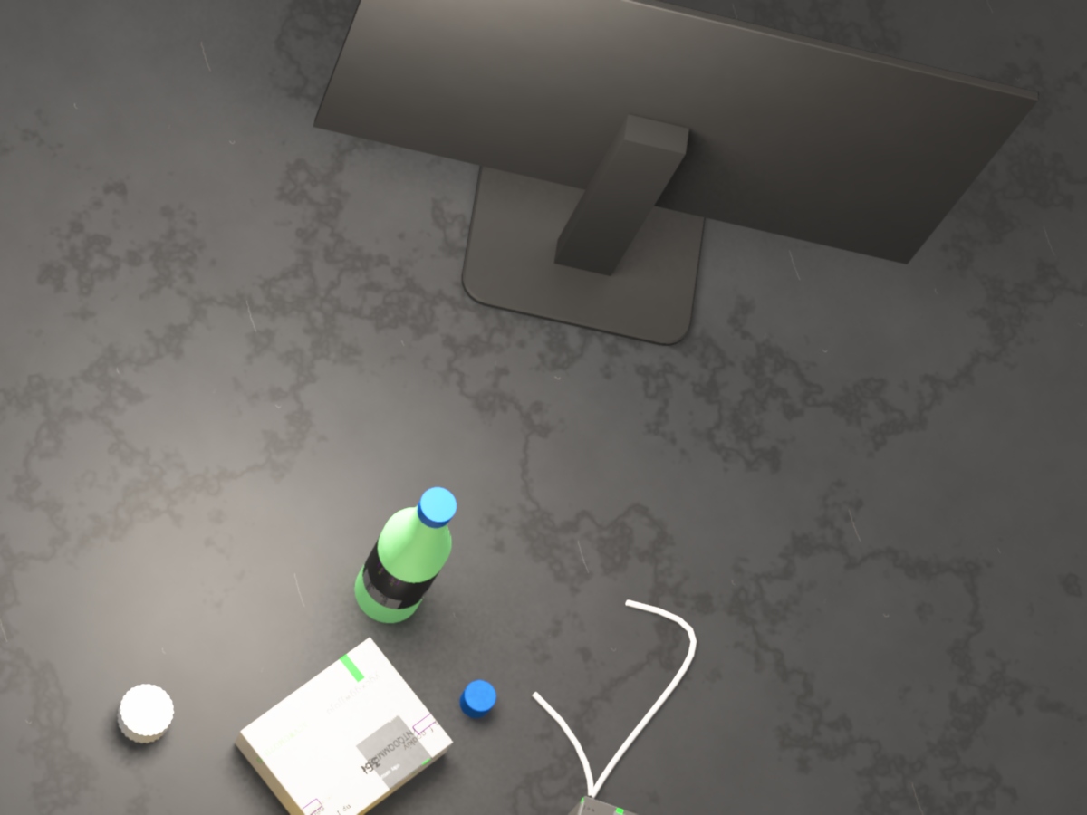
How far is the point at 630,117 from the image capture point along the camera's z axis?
120.09 inches

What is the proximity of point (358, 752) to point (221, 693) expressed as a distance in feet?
0.438

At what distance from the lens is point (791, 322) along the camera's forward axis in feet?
10.926

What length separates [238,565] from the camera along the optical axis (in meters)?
3.121

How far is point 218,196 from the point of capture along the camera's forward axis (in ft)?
10.646

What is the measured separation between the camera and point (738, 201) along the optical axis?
125.03 inches

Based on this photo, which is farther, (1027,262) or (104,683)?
(1027,262)

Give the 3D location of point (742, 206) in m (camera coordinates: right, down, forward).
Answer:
(0.179, -0.182, 3.183)

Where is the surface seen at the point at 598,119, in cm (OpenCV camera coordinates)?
(4.8, -25.1, 307.0)

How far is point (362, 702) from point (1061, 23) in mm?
1034

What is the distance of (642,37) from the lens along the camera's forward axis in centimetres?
292.8

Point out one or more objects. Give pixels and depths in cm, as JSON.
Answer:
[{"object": "monitor", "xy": [658, 135], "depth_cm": 305.0}]

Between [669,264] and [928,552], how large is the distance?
14.23 inches

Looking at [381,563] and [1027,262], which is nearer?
[381,563]

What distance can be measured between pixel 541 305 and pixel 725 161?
0.257 metres

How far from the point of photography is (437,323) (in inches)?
127.89

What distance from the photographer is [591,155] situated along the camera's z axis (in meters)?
3.134
